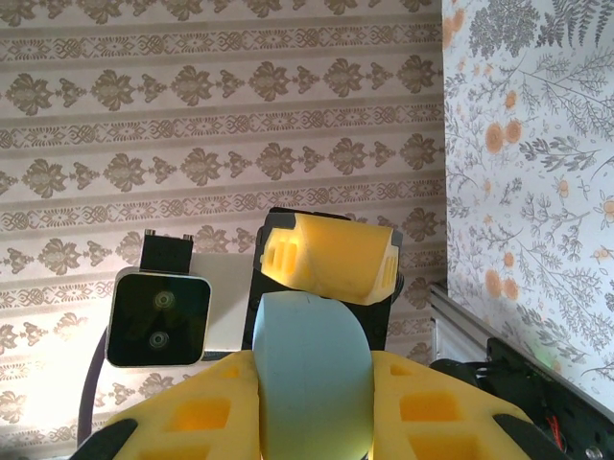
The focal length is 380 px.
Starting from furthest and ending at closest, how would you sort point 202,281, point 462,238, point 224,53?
point 224,53 > point 462,238 > point 202,281

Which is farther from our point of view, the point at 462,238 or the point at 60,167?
the point at 60,167

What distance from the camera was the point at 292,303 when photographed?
3.55 inches

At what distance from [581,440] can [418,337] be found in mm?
399

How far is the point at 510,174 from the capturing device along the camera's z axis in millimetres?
470

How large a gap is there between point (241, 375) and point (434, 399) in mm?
39

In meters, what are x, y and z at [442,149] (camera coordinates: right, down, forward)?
(0.256, -0.154, 0.719)

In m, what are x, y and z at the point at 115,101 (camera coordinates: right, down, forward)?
(-0.338, -0.224, 0.646)

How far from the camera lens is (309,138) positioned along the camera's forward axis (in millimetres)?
692

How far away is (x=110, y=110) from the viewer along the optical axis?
64.8 centimetres

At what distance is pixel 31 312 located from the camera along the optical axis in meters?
0.686

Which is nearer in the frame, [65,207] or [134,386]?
[65,207]

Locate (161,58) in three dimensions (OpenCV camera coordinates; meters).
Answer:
(-0.257, -0.296, 0.644)

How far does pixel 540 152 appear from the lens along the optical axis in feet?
1.360

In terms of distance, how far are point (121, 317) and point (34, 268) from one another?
66.6 cm

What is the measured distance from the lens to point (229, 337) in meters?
0.191

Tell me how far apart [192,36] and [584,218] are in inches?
25.13

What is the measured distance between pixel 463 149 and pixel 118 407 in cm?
80.0

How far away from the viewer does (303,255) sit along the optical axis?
12.1 centimetres

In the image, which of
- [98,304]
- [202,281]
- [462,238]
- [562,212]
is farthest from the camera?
[98,304]

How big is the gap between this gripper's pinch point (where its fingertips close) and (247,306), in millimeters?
105

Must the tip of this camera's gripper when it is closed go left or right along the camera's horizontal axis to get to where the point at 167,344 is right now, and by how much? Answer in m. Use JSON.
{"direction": "left", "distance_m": 0.065}

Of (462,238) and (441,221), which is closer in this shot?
(462,238)

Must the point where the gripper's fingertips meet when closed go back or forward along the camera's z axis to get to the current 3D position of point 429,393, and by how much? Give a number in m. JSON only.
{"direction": "back", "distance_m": 0.024}

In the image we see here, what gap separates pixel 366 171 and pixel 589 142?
1.302 ft

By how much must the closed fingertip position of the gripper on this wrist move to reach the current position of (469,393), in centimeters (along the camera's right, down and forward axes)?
(2.8, -0.5, -2.4)

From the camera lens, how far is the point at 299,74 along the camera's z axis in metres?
0.672
